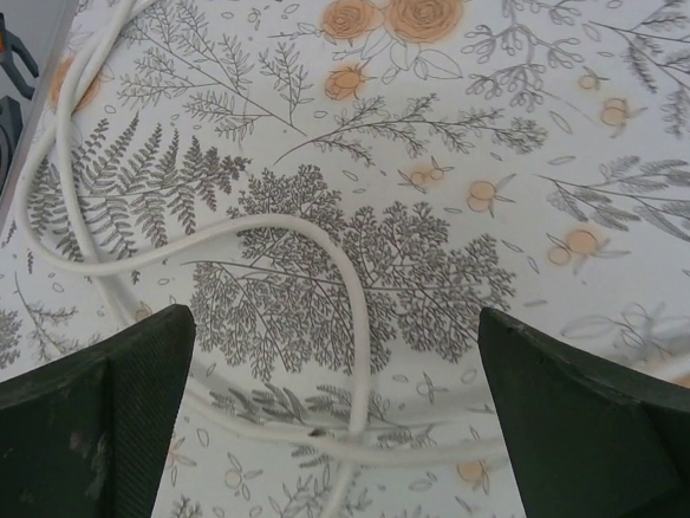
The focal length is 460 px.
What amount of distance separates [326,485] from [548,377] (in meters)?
0.140

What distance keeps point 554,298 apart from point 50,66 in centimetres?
35.3

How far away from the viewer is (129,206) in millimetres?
257

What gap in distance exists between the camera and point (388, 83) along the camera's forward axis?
239mm

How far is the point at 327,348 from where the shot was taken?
0.217 meters

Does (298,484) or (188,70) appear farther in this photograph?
(188,70)

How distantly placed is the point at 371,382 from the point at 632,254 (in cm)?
12.4

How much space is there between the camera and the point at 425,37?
0.240 meters

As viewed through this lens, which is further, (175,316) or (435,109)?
(435,109)

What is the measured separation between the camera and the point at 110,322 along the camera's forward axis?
245 millimetres

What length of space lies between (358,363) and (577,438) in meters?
0.124

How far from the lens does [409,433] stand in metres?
0.202

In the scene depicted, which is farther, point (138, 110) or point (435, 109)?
point (138, 110)

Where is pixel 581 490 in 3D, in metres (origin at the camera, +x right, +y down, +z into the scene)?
(0.044, 0.043, 0.086)

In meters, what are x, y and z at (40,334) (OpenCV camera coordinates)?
(-0.172, 0.042, 0.253)

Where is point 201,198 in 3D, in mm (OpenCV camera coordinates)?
(-78, -33, 249)

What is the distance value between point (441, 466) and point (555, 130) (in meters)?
0.159

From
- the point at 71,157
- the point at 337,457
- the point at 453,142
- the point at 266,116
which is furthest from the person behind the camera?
the point at 71,157

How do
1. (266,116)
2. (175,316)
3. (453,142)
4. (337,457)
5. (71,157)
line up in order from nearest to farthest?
(175,316), (337,457), (453,142), (266,116), (71,157)

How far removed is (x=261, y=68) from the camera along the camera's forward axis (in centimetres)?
25.7

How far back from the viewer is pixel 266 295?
0.751ft

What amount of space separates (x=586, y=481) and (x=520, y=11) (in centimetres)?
22.4

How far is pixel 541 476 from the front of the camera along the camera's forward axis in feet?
0.340
